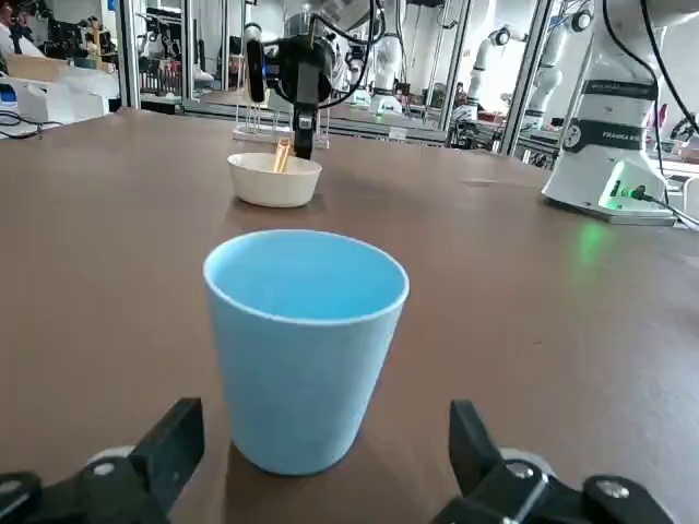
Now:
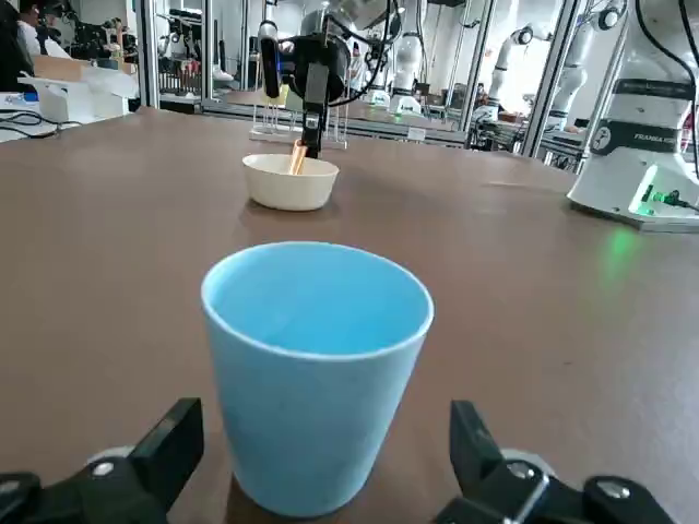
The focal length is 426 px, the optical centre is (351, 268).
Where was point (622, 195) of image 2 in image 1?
[592, 191]
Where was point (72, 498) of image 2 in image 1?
on the gripper
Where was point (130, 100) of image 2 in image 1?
[110, 101]
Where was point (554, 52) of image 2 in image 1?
[529, 53]
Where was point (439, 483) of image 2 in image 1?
[419, 445]
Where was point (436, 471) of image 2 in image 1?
[416, 435]
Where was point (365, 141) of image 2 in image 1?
[347, 140]
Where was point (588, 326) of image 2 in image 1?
[557, 311]
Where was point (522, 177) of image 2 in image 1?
[500, 174]
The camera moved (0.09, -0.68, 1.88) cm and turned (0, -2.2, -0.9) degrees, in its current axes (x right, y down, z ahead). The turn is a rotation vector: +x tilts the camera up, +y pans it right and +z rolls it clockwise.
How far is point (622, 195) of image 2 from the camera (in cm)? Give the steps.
In image 1: (592, 191)
Lens distortion: small
Without the rotation = (592, 191) rotated by (0, 2.2, 0.9) degrees = (615, 193)
Parallax in x = 615 - 622 = -7 px, too small to triangulate
Depth ≈ 66.5 cm
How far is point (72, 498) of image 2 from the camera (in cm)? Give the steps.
In image 1: it moves with the camera, so can't triangulate
Depth ≈ 9.1 cm
